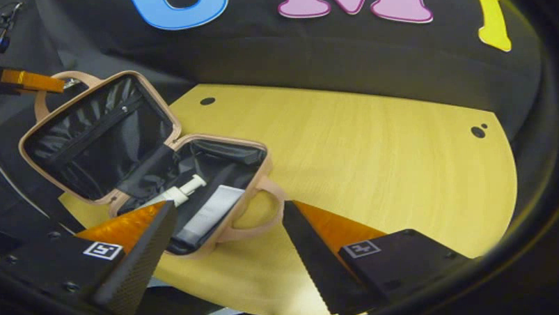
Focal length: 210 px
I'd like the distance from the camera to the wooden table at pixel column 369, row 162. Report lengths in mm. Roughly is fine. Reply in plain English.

Looks like 426 millimeters.

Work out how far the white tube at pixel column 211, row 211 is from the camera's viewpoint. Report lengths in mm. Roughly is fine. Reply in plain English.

It's 359 millimeters away.

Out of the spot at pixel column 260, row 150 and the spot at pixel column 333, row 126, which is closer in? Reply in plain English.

The spot at pixel column 260, row 150 is closer.

